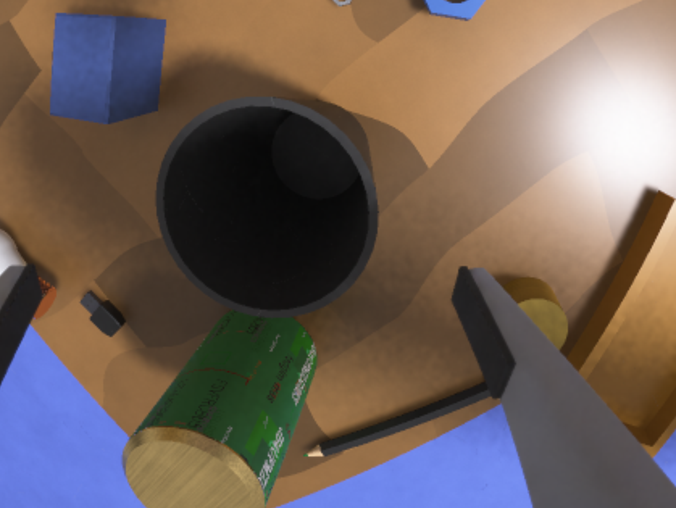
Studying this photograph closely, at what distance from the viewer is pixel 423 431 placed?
0.325 m

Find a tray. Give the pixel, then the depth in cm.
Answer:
(670, 318), 27.4 cm

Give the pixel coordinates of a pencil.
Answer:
(402, 421)

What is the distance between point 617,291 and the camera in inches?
10.45

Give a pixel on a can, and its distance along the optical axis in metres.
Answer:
(223,426), 0.207 metres

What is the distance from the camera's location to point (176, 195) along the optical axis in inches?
7.24

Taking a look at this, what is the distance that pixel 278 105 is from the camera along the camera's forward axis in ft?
0.521

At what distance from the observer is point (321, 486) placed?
1.164 feet

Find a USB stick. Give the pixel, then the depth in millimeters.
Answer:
(104, 313), 318 millimeters

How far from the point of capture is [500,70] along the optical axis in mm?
244

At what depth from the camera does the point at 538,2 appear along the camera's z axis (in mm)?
230

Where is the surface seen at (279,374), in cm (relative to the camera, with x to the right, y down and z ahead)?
(-2.7, 5.9, 25.7)

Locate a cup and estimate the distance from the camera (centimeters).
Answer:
(270, 204), 25.3 centimeters

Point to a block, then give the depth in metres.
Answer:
[105, 66], 0.213 metres

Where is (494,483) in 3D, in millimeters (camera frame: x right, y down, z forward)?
(110, 155, 337)

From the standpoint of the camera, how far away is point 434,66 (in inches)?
9.78
